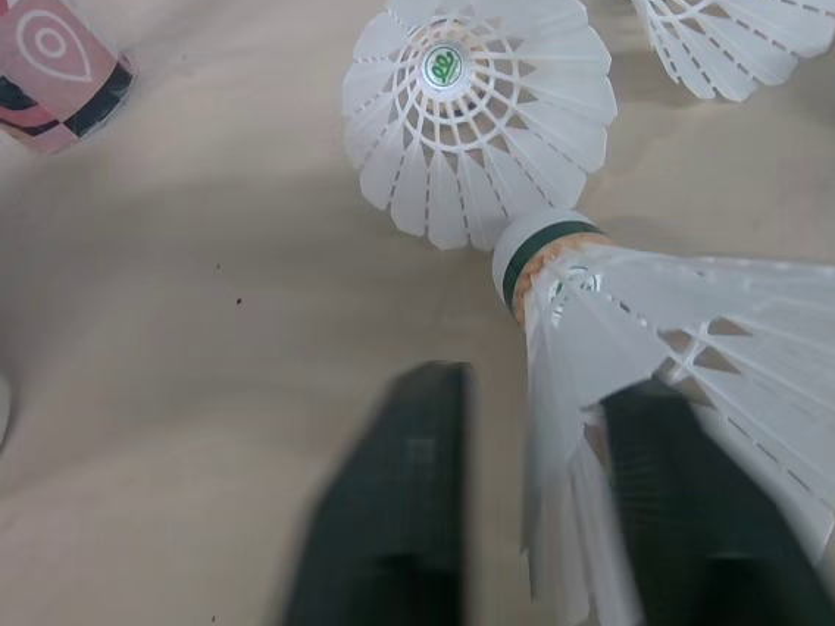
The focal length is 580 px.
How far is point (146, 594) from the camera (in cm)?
13.1
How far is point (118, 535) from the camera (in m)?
0.14
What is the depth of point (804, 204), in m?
0.13
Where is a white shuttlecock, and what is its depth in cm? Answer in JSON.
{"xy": [478, 94], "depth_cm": 16.0}
